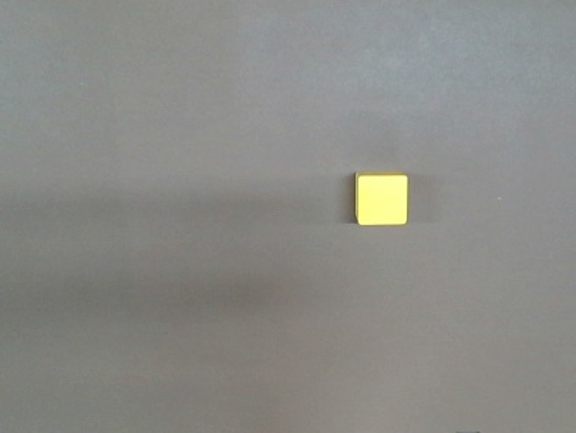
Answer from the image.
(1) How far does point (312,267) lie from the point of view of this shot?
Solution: 61.4 cm
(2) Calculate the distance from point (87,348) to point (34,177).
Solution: 20.3 cm
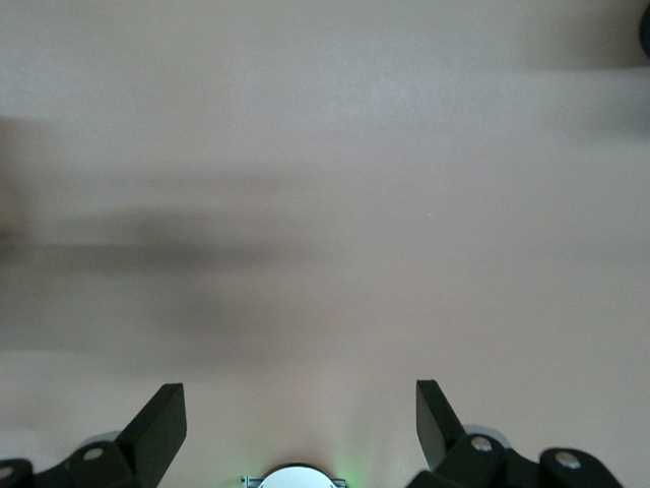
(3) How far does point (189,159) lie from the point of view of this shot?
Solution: 53.7 cm
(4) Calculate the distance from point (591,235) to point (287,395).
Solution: 53.9 cm
